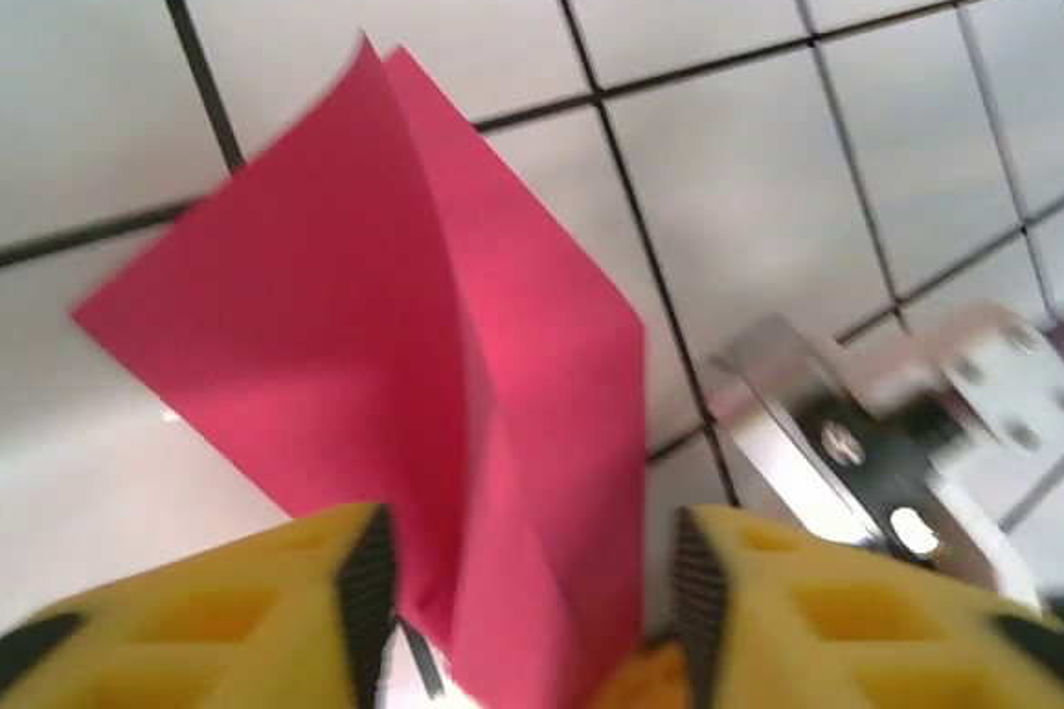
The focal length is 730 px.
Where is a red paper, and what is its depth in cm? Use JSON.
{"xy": [373, 322], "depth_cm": 16.6}
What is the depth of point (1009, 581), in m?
0.12
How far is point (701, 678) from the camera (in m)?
0.08
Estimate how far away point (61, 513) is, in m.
0.13
